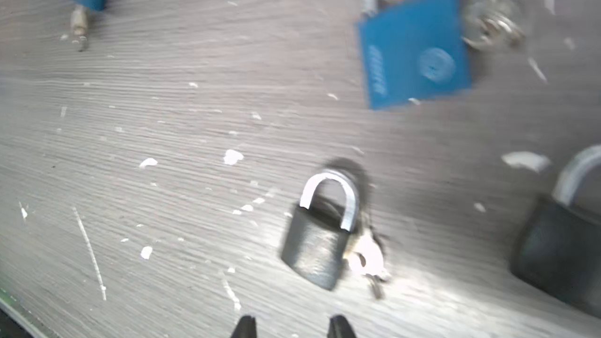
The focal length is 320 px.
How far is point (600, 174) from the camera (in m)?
0.10
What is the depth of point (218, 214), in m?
0.19
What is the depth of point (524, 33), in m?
0.11
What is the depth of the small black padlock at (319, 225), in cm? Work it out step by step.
True size: about 2.9 cm
Edges: (292, 217), (350, 235)
Apparent size = sqrt((350 - 292)^2 + (235 - 217)^2) = 61 px
Depth = focal length * true size / apparent size = 320 * 2.9 / 61 = 15.2 cm
